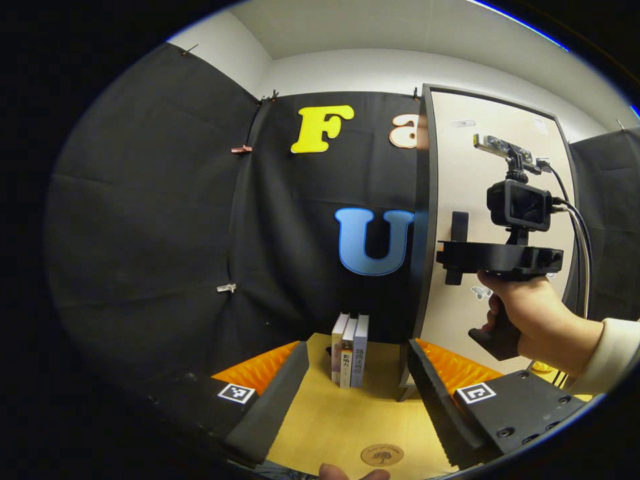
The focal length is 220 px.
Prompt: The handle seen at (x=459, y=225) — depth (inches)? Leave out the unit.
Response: 11.5

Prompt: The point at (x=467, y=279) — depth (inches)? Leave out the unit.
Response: 12.5

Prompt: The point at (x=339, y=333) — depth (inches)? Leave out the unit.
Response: 20.2

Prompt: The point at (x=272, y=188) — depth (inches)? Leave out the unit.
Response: 35.2

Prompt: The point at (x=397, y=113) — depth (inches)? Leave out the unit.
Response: 30.8

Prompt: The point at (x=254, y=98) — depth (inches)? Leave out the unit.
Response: 33.3

